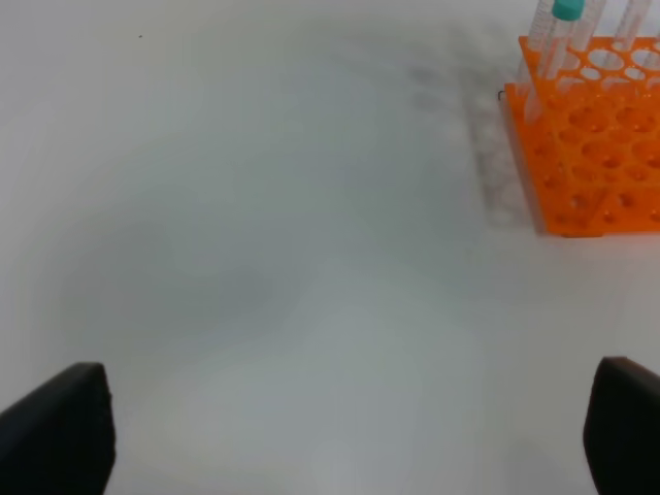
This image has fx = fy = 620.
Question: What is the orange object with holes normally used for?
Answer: It is normally used to hold test tubes upright.

Question: Range to point (334,72)?
Answer: 609 millimeters

Question: Is the rack at (593,145) more distant from the camera than 770 millimeters? (yes/no)
Answer: no

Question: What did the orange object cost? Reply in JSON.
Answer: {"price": null, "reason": "The photo doesn't show what it cost."}

Question: Please compare point (225,143) and point (502,284) and say which is nearer to the camera.
Answer: point (502,284)

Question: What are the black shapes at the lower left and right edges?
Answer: They look like the fingers of the gripper carrying the camera.

